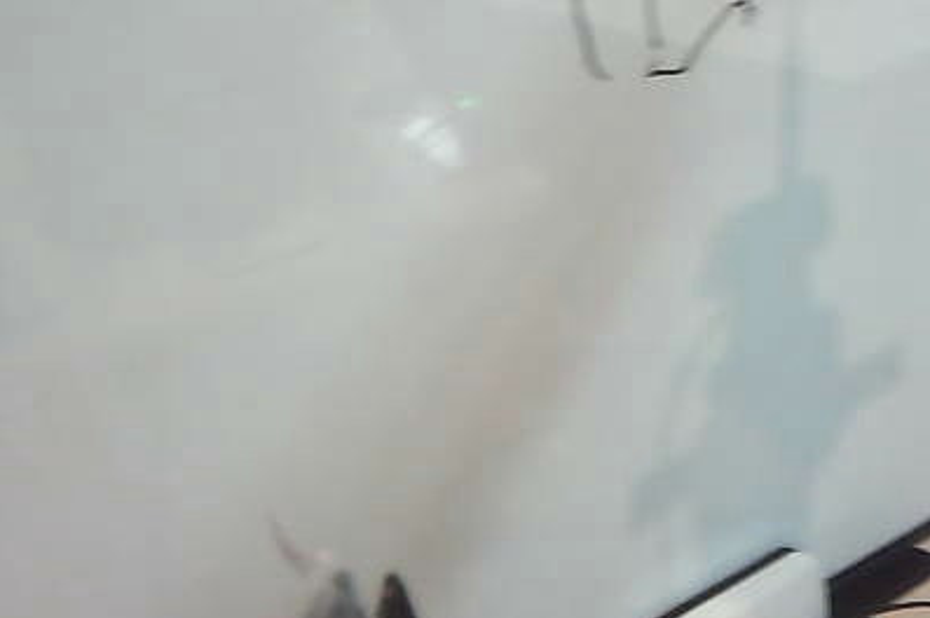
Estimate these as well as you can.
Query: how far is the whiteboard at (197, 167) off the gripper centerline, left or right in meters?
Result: Left 0.109 m.
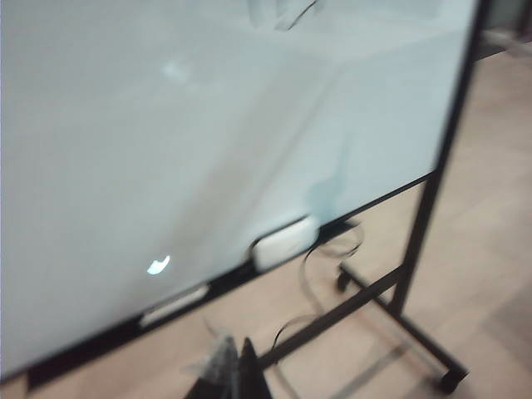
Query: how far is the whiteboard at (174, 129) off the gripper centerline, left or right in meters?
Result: Left 0.114 m.
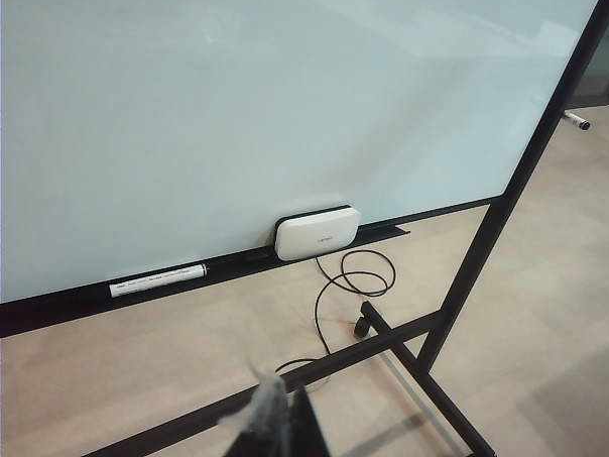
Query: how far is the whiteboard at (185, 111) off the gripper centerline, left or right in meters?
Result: Left 0.140 m.
